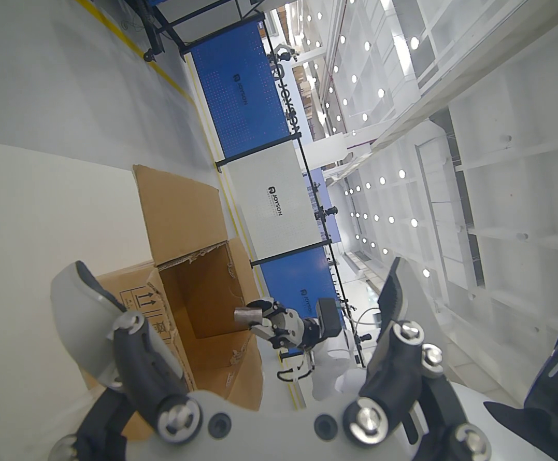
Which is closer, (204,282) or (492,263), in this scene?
(204,282)

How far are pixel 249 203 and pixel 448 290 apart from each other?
16.640 ft

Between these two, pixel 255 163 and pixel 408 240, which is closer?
pixel 255 163

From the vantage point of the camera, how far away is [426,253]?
19.768ft

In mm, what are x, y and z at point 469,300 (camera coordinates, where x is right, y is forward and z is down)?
(4155, 5204, 1506)

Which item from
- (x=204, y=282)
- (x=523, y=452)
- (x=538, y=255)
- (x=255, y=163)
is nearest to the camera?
(x=523, y=452)

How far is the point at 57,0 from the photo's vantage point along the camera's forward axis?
1.282 meters

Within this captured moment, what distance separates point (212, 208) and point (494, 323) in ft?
20.406

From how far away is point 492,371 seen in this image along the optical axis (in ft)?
14.481

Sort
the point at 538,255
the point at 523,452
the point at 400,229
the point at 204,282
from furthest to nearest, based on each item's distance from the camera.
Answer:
the point at 400,229 → the point at 538,255 → the point at 204,282 → the point at 523,452

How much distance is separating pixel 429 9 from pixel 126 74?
5.030 metres

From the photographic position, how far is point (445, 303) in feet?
18.469

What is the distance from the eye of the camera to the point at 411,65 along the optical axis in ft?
15.989

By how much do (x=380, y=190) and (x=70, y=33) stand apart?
7063 mm

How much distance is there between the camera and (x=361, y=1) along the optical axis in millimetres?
5331

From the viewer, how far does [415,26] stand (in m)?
4.643

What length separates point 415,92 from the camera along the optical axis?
4974mm

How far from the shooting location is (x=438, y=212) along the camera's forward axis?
546.0 centimetres

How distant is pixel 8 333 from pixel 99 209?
24.5 centimetres

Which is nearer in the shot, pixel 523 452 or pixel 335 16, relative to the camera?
pixel 523 452

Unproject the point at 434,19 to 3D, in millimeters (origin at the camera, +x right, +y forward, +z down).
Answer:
(2582, 4119, -3501)

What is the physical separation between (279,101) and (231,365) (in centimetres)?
324.4

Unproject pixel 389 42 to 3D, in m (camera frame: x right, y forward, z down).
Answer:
(2.199, 5.067, -3.751)
